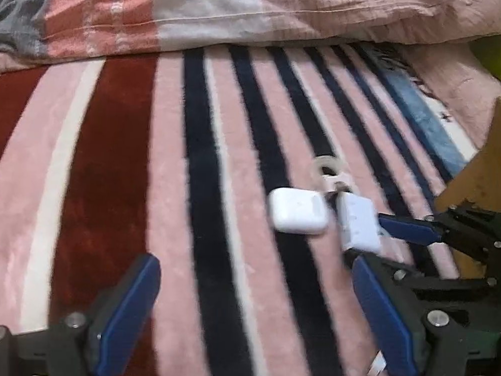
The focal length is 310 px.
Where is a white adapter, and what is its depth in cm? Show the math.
Location: (295, 210)
Opposite edges: (268, 208), (328, 213)
Size in pixels = √((328 − 268)² + (213 − 208)²) = 60 px
Actual size ≈ 5.4 cm
Depth = focal length × actual size / size in pixels = 310 × 5.4 / 60 = 27.9 cm
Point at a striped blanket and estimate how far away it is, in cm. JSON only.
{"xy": [9, 196], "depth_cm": 19.6}
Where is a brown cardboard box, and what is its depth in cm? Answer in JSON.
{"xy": [484, 182], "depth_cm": 25.6}
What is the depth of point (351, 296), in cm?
23.3
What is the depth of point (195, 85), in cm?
35.6
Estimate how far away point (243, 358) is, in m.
0.180
